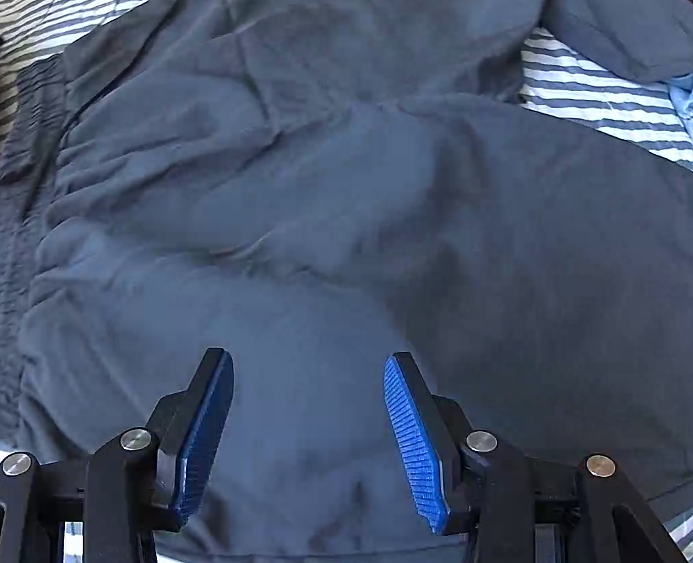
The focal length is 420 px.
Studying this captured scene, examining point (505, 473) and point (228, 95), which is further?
point (228, 95)

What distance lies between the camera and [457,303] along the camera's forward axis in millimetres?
205

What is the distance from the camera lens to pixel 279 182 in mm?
223

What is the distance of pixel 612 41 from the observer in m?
0.32

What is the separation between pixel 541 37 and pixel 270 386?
1.242 ft

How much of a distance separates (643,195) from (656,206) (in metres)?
0.01

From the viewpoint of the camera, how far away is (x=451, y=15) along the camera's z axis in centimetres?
31.0

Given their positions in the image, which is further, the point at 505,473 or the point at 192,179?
the point at 192,179

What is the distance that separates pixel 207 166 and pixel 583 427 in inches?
10.22

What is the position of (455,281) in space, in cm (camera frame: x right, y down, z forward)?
(5.6, 0.1, 20.9)

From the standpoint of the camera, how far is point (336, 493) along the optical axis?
0.18 meters

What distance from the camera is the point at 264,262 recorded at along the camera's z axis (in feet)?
0.67

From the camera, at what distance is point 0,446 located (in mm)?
170

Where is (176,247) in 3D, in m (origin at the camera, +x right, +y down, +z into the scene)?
(-0.087, -0.017, 0.202)

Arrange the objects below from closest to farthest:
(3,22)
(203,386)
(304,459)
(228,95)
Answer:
(203,386), (304,459), (228,95), (3,22)

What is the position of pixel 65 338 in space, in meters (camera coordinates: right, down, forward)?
(-0.147, 0.033, 0.182)

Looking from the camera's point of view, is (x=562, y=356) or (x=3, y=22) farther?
(x=3, y=22)

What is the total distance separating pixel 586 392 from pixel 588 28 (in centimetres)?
36.2

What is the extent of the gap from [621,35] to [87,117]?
1.718 ft

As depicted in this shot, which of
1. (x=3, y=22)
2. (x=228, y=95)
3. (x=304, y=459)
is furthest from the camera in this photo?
(x=3, y=22)

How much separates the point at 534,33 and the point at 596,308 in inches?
10.39

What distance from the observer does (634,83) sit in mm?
307

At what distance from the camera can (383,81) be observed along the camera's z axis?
27.4 centimetres
